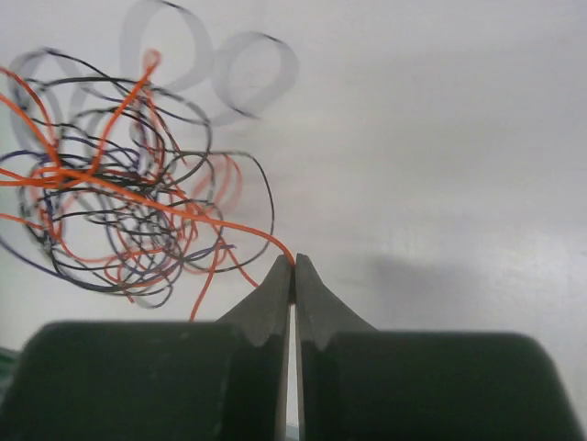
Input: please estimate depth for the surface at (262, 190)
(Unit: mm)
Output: around 292 mm
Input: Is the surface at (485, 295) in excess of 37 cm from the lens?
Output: no
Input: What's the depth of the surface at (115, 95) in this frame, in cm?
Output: around 37.3 cm
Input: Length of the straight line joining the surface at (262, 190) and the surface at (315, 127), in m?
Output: around 0.065 m
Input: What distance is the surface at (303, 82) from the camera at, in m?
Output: around 0.287 m
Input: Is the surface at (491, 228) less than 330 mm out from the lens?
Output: yes
